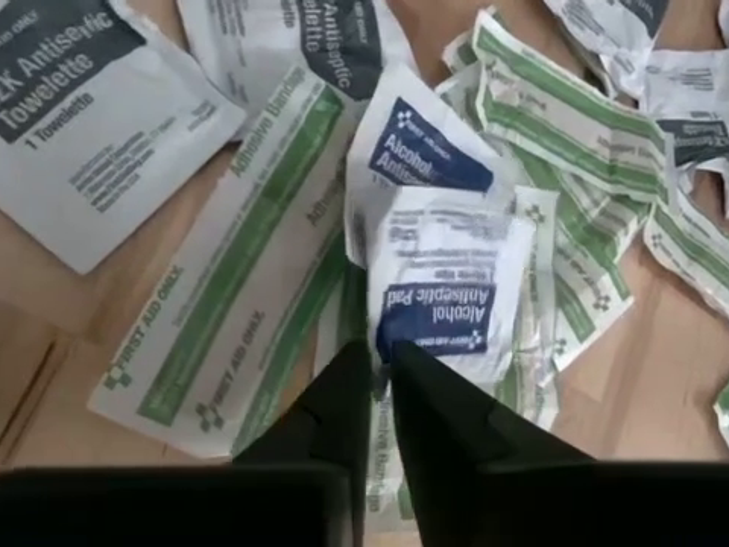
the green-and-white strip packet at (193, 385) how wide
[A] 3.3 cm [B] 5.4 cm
[A] 3.3 cm
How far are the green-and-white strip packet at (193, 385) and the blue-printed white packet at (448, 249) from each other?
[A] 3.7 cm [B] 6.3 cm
[B] 6.3 cm
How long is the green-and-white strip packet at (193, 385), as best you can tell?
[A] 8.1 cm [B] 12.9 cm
[A] 8.1 cm
